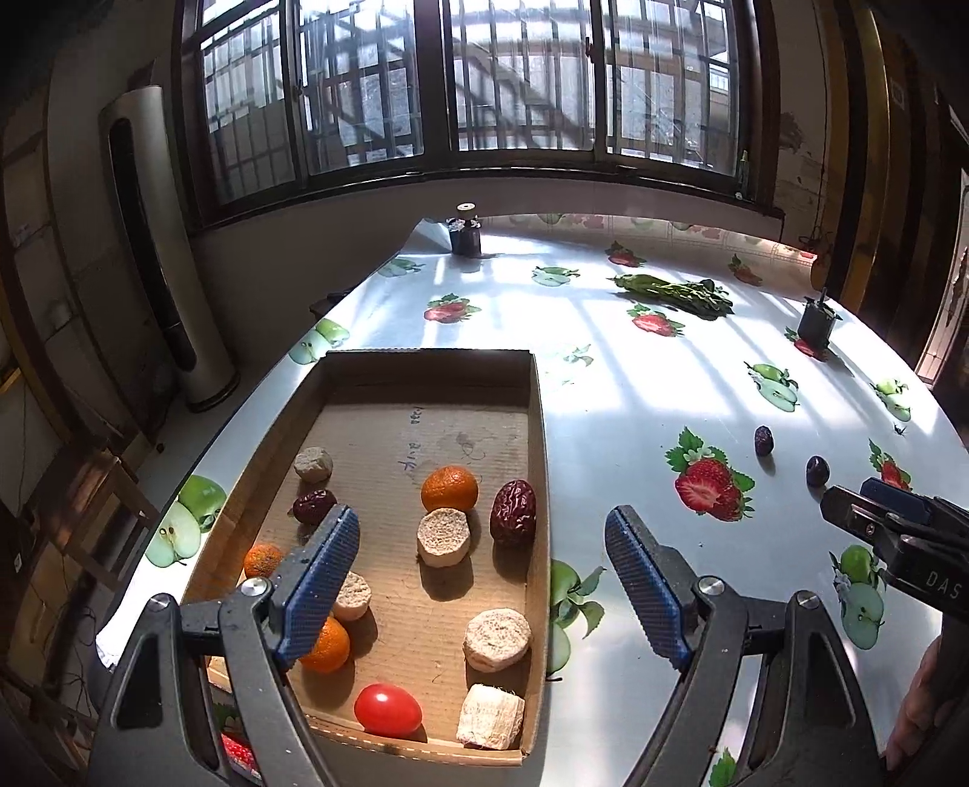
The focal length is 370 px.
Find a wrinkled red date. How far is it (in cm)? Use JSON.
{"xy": [513, 512], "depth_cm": 20.9}
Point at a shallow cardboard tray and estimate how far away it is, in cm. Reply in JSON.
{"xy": [538, 424], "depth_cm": 25.9}
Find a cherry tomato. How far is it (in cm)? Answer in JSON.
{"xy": [388, 710], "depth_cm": 12.3}
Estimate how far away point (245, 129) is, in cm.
117.2
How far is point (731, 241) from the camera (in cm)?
56.8
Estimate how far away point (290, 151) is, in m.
1.243
